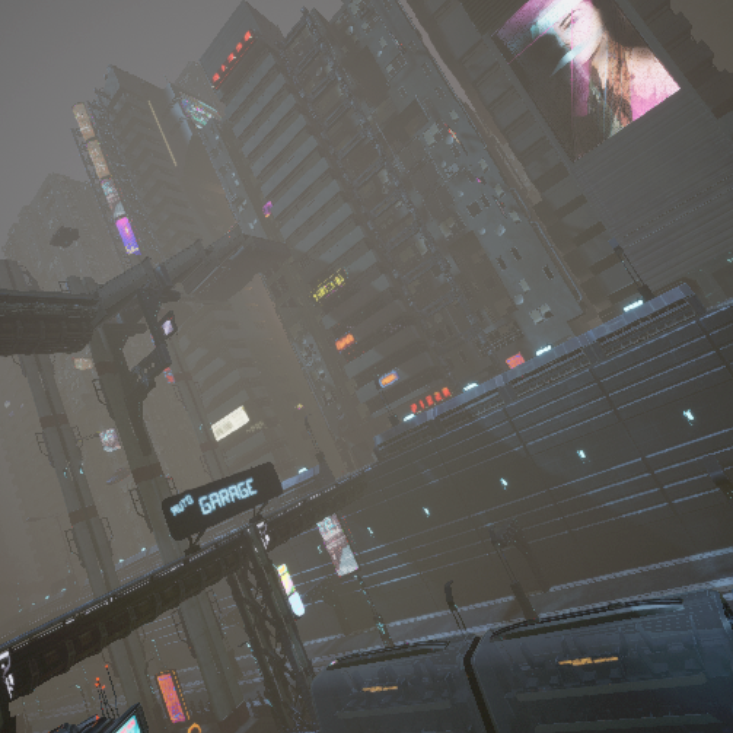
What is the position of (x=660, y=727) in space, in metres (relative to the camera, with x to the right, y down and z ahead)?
(9.11, 11.26, 15.23)

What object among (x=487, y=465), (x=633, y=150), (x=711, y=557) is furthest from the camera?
(x=633, y=150)

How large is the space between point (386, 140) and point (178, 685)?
53.6 meters

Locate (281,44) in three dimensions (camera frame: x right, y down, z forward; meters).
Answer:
(-9.94, -37.29, 53.06)

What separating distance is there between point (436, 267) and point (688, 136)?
21.8 meters

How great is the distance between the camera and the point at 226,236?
47.5 meters

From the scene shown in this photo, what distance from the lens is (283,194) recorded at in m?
53.6

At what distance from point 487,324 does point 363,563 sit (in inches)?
996

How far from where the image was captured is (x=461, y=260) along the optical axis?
4950 cm

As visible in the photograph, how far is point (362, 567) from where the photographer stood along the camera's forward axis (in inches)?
1559

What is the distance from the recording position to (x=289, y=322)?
5589 cm

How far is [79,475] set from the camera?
40.8m

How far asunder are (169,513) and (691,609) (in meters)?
25.1

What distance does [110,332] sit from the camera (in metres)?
36.7

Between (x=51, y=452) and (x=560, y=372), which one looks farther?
(x=51, y=452)

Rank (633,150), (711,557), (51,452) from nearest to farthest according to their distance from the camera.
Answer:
(711,557), (633,150), (51,452)

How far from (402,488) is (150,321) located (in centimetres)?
2318

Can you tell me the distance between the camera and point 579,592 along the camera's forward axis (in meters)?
29.7

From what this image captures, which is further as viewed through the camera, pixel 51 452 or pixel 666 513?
pixel 51 452

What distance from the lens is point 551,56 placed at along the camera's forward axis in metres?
56.4

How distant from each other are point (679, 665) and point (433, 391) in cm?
3469

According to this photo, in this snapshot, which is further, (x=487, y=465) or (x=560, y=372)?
(x=487, y=465)

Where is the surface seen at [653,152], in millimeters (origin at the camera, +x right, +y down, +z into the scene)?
(21851, -16445, 36898)
